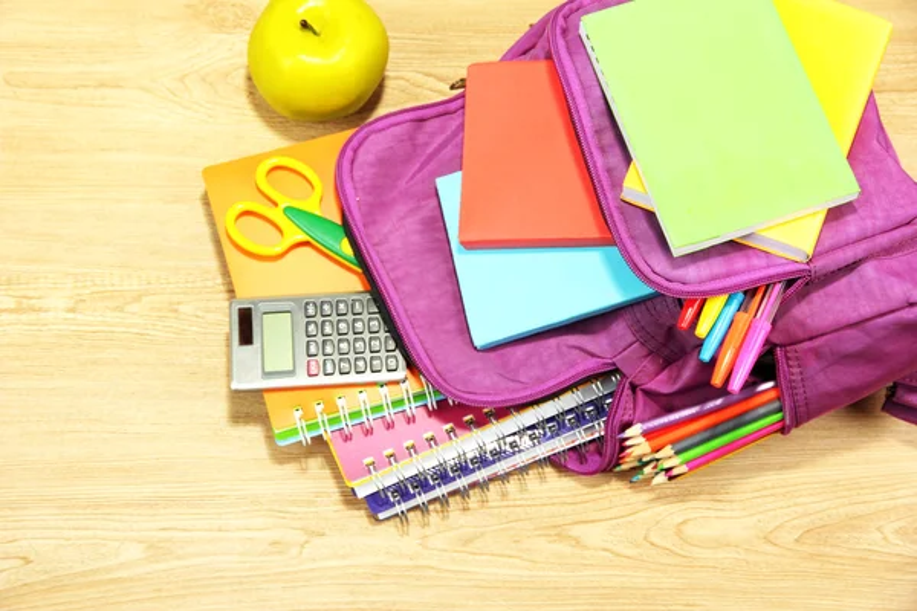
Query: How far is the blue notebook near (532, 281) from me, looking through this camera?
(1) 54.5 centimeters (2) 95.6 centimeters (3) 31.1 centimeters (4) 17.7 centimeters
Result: (2) 95.6 centimeters
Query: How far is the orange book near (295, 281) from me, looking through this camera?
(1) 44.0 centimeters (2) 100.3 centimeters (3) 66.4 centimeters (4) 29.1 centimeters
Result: (2) 100.3 centimeters
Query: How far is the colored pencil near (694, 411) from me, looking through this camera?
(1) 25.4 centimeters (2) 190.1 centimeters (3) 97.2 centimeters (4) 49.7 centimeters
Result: (3) 97.2 centimeters
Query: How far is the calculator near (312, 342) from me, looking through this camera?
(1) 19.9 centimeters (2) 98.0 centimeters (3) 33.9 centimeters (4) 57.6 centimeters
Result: (2) 98.0 centimeters
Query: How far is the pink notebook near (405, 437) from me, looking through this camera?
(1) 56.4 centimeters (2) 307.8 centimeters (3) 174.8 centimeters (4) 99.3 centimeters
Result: (4) 99.3 centimeters
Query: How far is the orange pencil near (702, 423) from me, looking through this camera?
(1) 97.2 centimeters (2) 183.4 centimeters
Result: (1) 97.2 centimeters
